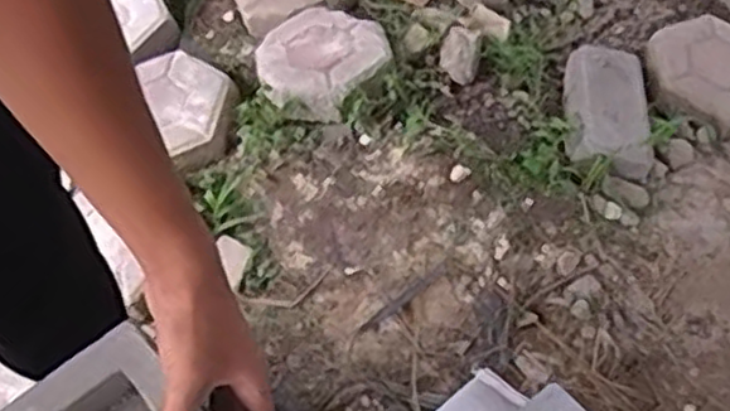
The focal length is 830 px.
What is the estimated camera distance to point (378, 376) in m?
1.02

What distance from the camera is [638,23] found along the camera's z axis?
1.32 metres

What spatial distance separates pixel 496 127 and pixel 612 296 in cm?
29.1

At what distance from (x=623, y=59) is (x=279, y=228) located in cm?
56.3

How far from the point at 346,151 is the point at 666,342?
0.50 m

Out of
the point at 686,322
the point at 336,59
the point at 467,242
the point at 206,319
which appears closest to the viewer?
the point at 206,319

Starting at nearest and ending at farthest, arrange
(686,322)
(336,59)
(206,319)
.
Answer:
(206,319), (686,322), (336,59)

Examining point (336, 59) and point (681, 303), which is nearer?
point (681, 303)

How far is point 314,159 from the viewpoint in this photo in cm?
117.3

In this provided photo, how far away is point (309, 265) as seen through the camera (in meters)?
1.11

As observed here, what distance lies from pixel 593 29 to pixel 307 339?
687 millimetres

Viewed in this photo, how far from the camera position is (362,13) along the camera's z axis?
4.324 feet

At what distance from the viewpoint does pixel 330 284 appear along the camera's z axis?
1.10 metres

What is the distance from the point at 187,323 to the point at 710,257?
0.78 m

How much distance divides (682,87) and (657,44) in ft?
0.31

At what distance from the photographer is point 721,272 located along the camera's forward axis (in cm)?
104.1

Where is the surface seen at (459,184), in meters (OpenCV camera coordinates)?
(0.131, -0.029, 1.123)

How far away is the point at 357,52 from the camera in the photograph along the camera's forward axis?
1.23 m

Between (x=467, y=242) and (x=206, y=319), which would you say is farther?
(x=467, y=242)

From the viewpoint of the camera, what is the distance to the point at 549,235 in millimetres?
1076

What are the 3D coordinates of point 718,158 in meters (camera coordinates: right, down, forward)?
(0.517, -0.069, 1.173)

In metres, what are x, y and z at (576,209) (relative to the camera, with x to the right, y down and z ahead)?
(0.286, 0.006, 1.094)
